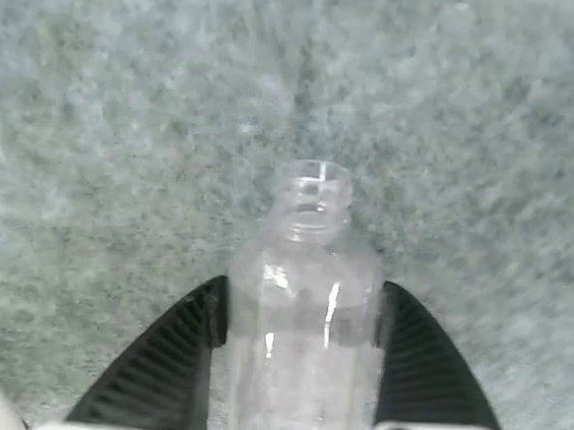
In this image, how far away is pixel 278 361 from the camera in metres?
0.135

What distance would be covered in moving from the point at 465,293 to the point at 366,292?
0.033 m

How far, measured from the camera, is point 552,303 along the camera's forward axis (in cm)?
13.4

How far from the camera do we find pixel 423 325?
0.110 m

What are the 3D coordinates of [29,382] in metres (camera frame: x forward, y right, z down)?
(0.171, -0.098, 0.064)

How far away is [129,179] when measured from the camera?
13.2 cm

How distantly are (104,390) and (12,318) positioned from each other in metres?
0.095

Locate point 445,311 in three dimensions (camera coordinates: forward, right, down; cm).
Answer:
(13.9, 5.0, 3.1)

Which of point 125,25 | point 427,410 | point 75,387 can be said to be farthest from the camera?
point 75,387

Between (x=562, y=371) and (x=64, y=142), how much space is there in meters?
0.172

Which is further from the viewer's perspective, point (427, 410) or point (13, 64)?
point (13, 64)

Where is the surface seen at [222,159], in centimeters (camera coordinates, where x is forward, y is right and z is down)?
(12.6, -1.8, -1.6)

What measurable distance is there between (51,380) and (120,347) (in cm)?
3.5

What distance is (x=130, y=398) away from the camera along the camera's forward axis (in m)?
0.087

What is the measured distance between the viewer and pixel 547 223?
0.124 m

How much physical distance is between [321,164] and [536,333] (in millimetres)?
88

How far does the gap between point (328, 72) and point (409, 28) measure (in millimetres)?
21

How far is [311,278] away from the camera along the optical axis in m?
0.128

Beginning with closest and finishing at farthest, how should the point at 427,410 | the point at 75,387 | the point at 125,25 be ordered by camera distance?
the point at 427,410 → the point at 125,25 → the point at 75,387

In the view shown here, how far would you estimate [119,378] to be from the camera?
0.092m

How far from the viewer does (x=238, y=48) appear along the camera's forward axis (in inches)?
4.45

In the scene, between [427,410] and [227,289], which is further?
[227,289]

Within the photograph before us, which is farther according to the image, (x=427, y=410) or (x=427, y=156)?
(x=427, y=156)
